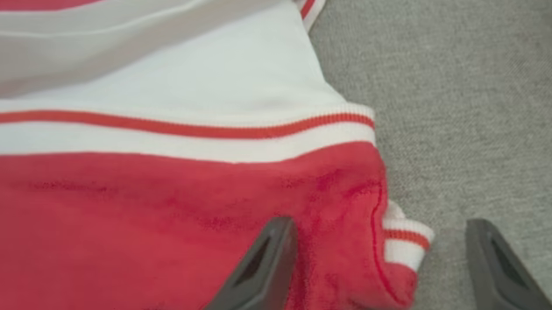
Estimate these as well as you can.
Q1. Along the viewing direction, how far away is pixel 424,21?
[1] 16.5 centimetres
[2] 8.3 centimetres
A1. 1

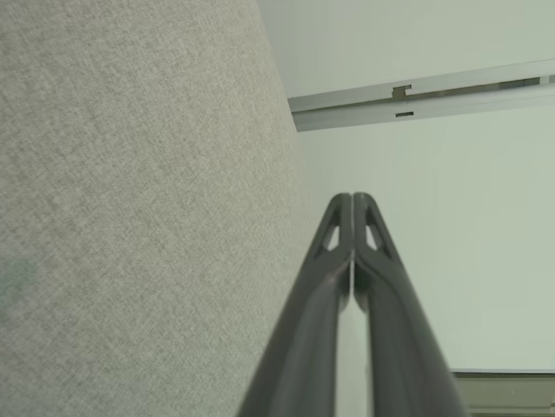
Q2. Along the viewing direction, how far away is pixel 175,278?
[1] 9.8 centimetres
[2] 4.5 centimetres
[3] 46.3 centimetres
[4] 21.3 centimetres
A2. 4

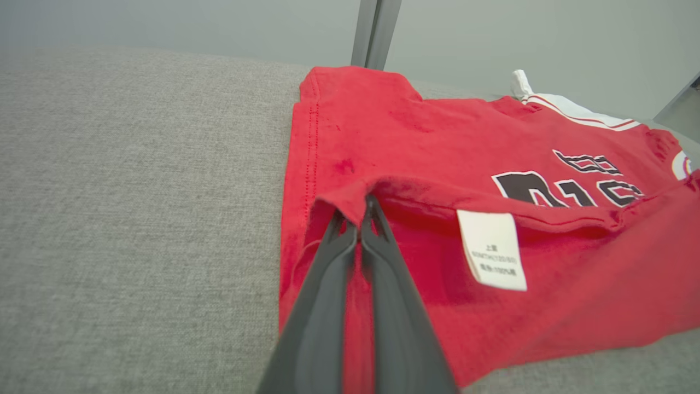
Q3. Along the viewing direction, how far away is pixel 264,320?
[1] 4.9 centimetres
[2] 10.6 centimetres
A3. 2

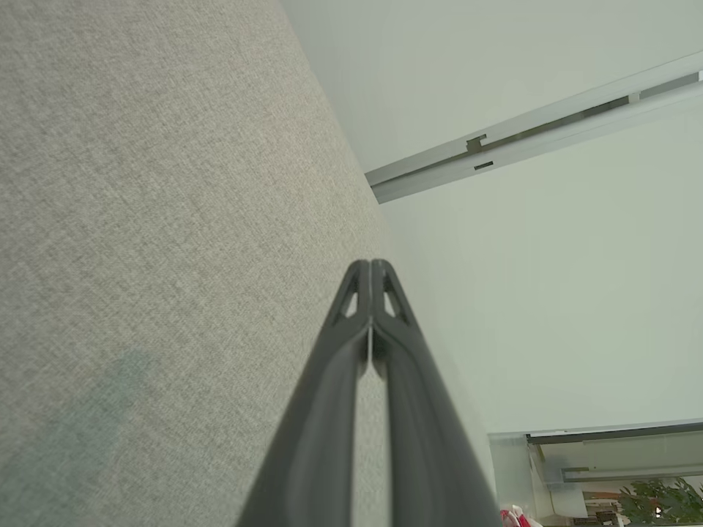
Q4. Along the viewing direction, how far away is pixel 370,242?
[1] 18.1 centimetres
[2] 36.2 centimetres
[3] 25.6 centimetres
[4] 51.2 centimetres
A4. 2

